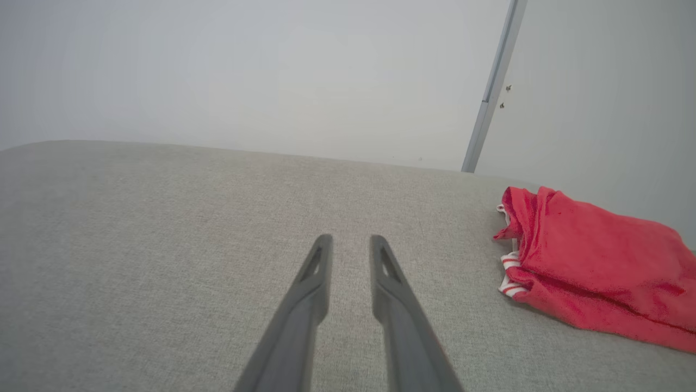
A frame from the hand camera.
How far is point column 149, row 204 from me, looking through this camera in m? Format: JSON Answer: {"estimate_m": 0.31}
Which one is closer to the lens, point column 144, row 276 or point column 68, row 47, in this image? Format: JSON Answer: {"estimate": "point column 144, row 276"}
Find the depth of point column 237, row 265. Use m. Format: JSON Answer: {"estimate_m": 0.24}
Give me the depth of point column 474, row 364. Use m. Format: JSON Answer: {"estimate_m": 0.18}
